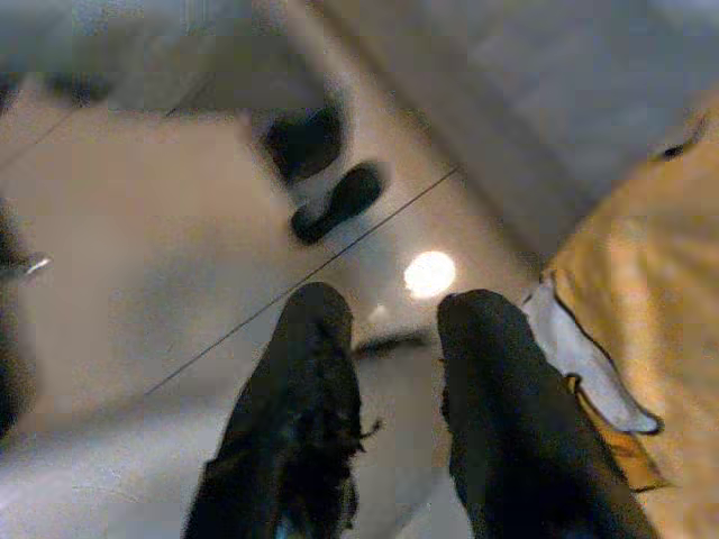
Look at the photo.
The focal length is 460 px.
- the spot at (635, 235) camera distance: 26.9 cm
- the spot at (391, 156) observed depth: 74.3 cm
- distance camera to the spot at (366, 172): 63.9 cm
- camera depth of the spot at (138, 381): 75.5 cm
